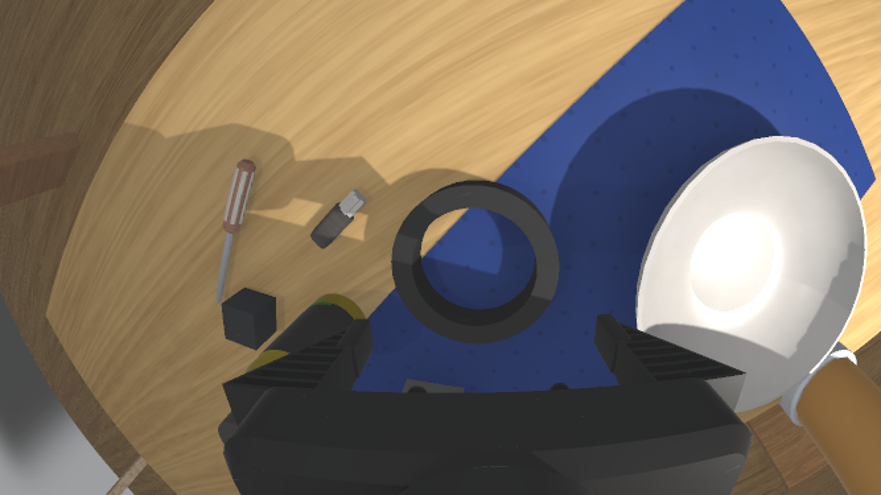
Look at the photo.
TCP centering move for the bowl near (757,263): right by 20.2 centimeters / up by 0.6 centimeters
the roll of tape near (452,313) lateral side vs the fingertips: left
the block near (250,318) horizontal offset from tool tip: left by 17.2 centimeters
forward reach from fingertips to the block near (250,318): 9.7 centimeters
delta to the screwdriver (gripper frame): left by 18.1 centimeters / up by 3.6 centimeters / forward by 11.1 centimeters
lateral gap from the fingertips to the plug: left by 9.4 centimeters
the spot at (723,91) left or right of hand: right
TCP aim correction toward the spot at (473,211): left by 0.5 centimeters / up by 3.2 centimeters
